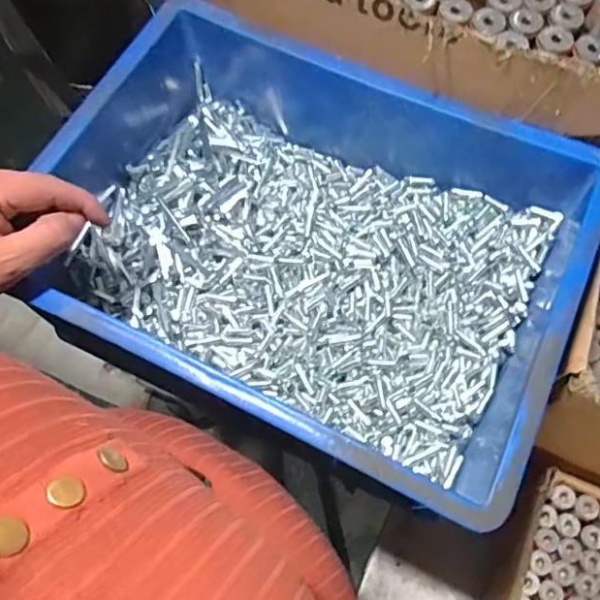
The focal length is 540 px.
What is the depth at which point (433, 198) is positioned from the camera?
494mm

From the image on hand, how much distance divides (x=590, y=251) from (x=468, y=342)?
121 millimetres

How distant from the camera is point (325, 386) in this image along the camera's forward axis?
17.78 inches

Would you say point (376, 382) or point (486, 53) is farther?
point (376, 382)

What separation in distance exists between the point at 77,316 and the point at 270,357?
0.161 metres

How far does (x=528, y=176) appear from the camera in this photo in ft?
1.482

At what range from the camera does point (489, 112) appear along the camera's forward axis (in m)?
0.423

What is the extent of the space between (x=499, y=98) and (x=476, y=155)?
2.29 inches

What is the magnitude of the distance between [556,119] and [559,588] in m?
0.453

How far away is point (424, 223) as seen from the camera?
493 mm

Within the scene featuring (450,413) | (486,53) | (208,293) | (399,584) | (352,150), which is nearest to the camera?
(486,53)

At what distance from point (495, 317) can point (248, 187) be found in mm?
263

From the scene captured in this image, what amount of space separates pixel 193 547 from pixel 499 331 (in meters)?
0.327

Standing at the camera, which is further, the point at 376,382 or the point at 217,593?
the point at 376,382

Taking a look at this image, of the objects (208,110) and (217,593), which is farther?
(208,110)

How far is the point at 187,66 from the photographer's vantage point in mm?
531

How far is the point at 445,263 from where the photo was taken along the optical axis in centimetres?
48.1

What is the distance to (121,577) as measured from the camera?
0.582 feet

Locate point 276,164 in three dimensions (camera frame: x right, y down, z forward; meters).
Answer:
(-0.022, -0.134, 0.552)

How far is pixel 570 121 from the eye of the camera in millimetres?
400

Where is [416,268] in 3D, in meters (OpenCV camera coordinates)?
(0.106, -0.028, 0.485)

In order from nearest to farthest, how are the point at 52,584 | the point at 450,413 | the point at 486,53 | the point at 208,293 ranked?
the point at 52,584, the point at 486,53, the point at 450,413, the point at 208,293

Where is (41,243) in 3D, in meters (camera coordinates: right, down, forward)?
(-0.161, -0.034, 0.351)
